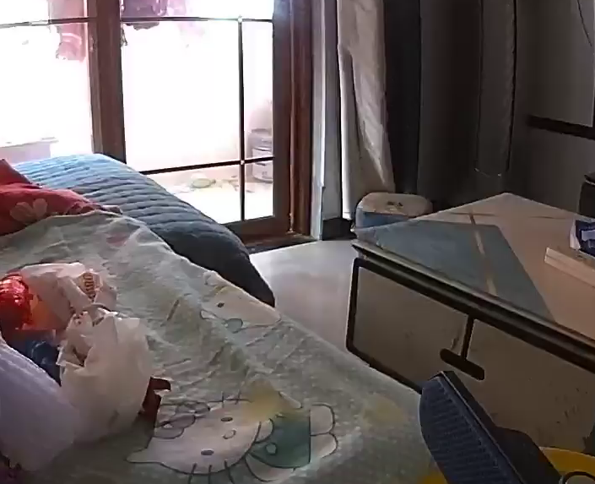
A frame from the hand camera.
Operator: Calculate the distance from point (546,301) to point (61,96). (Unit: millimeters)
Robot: ~1668mm
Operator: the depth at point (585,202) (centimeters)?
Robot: 180.1cm from the camera.
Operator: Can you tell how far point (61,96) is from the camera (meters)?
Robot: It's about 1.686m away.
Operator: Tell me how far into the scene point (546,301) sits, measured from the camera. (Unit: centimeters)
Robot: It's about 81.6cm away.
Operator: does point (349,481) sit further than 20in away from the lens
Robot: nope
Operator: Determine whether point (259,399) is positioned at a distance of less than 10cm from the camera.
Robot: nope
